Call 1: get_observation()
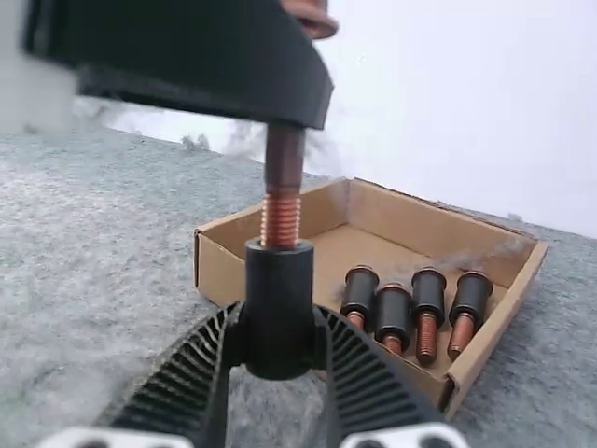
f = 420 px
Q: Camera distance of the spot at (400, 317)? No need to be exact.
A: 22cm from the camera.
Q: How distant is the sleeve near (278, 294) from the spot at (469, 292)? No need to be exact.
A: The distance is about 17cm.
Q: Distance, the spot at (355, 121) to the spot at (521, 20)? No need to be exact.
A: Just about 16cm.
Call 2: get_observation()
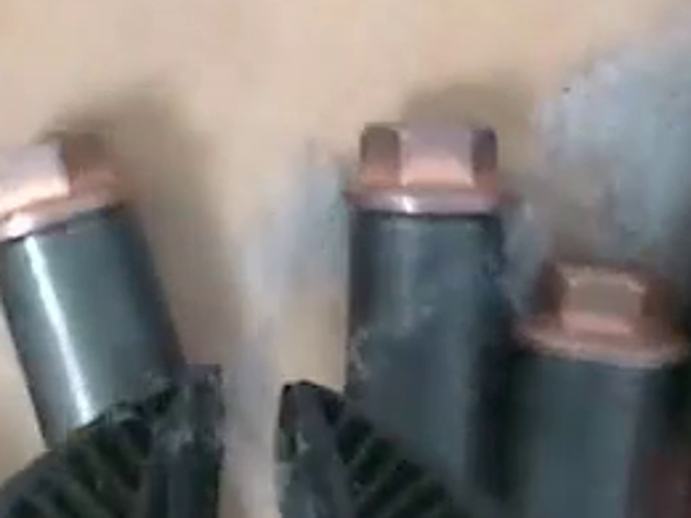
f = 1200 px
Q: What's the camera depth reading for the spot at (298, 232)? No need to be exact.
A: About 15cm.
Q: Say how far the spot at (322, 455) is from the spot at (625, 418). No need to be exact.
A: Somewhere around 4cm.
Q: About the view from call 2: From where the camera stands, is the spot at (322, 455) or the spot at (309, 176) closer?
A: The spot at (322, 455) is in front.
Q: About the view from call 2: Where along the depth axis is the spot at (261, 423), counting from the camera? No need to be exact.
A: Somewhere near 15cm.
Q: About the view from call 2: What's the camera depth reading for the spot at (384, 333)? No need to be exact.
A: Approximately 13cm.
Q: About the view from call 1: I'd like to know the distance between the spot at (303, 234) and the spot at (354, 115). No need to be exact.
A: approx 16cm
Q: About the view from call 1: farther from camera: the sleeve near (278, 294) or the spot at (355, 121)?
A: My answer is the spot at (355, 121).
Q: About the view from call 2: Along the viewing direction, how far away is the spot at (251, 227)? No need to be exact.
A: The camera is 15cm from the spot at (251, 227).
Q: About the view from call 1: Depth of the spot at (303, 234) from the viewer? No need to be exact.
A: I'd say 32cm.
